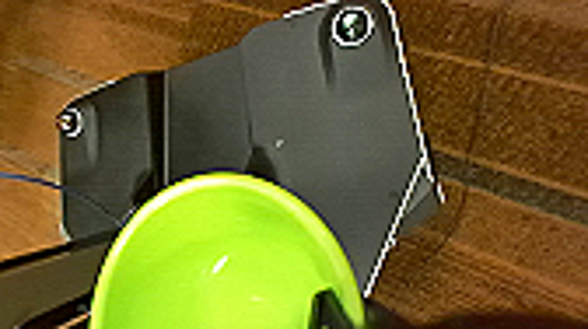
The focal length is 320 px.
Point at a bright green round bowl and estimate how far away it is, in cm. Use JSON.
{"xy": [225, 257], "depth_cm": 17.0}
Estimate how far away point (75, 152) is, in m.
0.59
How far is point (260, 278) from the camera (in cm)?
16.5
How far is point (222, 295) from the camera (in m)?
0.16
